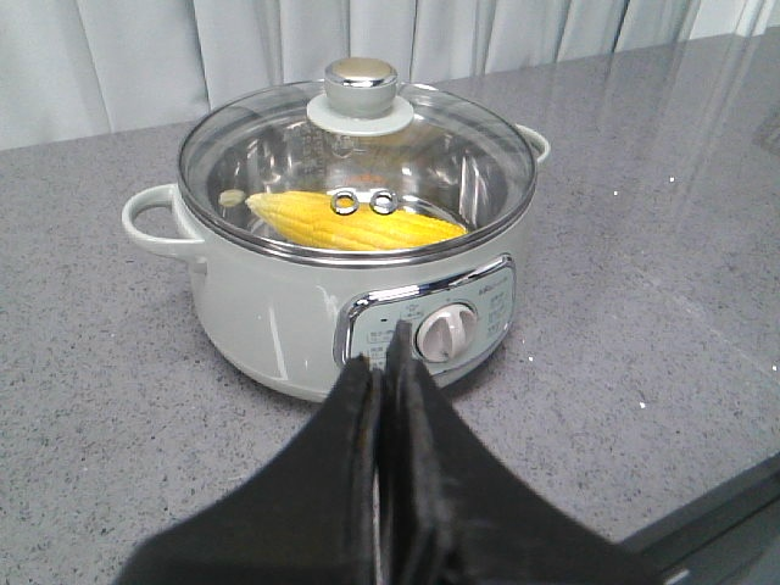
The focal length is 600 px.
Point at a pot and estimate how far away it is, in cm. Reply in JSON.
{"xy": [288, 307], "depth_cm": 33.6}
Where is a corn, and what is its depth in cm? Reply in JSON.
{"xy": [301, 216], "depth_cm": 43.3}
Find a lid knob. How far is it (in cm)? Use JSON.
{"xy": [358, 104], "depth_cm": 36.5}
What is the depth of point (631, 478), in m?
0.371
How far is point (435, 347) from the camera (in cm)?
34.2
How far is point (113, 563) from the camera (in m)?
0.321
